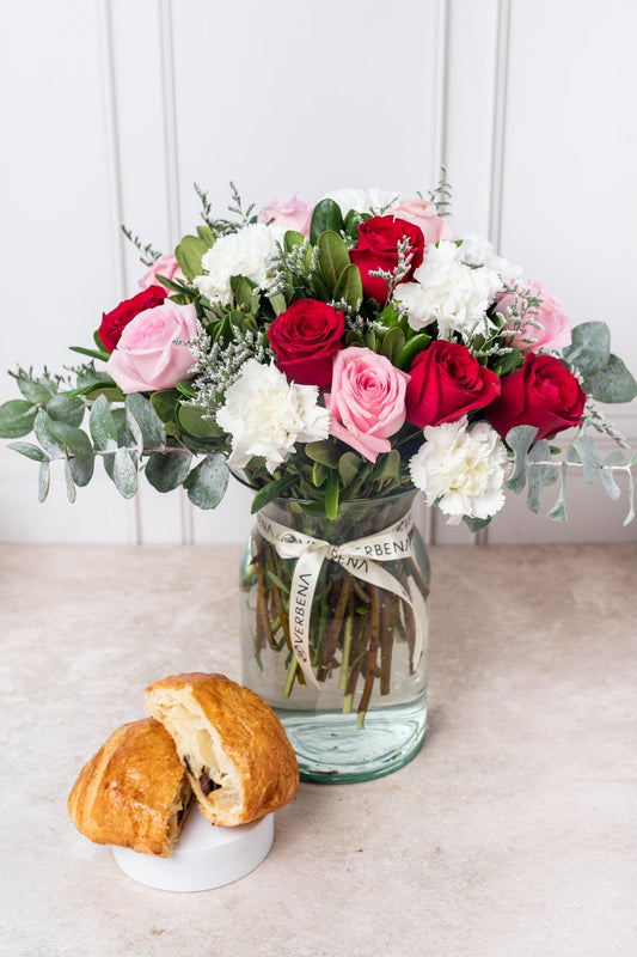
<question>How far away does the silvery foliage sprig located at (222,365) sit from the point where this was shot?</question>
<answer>about 90.4 cm</answer>
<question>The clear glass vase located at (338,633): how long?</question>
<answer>about 19.4 cm</answer>
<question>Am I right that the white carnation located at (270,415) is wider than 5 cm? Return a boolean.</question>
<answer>true</answer>
